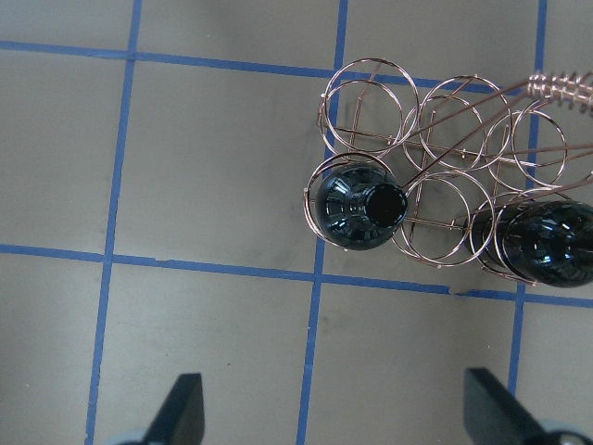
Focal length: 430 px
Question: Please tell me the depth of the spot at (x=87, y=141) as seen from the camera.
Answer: 500 mm

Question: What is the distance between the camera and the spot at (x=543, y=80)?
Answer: 187 mm

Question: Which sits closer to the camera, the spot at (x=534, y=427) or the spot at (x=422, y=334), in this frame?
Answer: The spot at (x=534, y=427)

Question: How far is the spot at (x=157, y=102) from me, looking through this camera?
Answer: 501 mm

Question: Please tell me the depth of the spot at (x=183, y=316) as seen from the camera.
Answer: 497 mm

